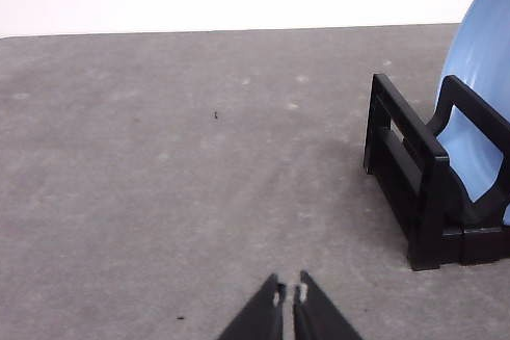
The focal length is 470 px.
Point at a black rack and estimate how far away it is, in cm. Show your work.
Position in the image: (449, 229)
Opposite edges: (475, 94), (493, 261)
Span in the image = √((493 - 475)² + (261 - 94)²) = 168 px
Real span ≈ 10.5 cm
Distance from the camera = focal length · real span / span in the image = 470 · 10.5 / 168 = 29.4 cm
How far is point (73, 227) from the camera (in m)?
0.322
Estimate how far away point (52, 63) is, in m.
0.589
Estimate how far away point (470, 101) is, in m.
0.307
